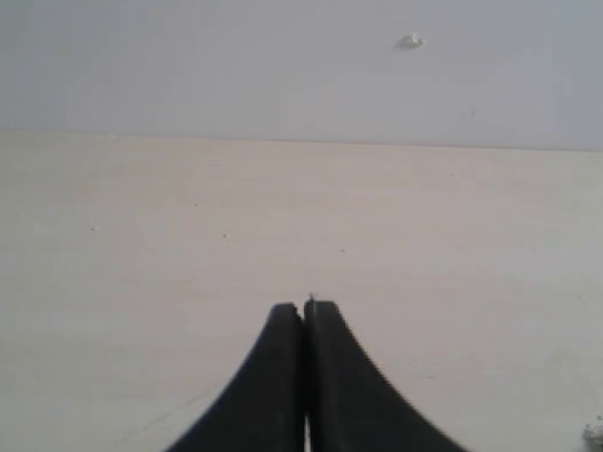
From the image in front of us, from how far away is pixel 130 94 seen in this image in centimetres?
65.9

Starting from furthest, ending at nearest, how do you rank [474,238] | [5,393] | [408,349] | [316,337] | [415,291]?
1. [474,238]
2. [415,291]
3. [408,349]
4. [5,393]
5. [316,337]

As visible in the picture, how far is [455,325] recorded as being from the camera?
439 millimetres

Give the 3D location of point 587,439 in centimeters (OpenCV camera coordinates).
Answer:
(17.1, 12.7, 36.1)

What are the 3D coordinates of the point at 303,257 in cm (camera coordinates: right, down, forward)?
(0.1, 2.7, 50.1)

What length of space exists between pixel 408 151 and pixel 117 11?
0.36 metres

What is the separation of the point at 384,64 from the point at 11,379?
47.0 centimetres

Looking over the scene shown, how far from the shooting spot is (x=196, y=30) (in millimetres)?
613

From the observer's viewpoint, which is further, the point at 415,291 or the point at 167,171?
the point at 167,171

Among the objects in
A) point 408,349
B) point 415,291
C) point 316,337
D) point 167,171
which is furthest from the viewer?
point 167,171

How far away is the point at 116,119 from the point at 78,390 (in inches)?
15.31

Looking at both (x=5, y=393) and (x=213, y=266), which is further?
(x=213, y=266)

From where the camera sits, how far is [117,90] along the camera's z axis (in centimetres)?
65.5

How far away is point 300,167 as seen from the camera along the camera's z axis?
64.3 centimetres

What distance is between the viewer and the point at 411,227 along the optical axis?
1.802 feet

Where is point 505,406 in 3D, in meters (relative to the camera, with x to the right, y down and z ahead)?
(0.129, 0.114, 0.379)

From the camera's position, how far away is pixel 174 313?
435 mm

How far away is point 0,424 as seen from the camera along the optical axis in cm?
35.0

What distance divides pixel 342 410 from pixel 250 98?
24.05 inches

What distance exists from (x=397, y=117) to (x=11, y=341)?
46.3 centimetres

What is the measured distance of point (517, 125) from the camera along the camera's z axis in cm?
68.3

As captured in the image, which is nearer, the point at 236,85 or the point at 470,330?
the point at 470,330

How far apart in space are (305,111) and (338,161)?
73mm
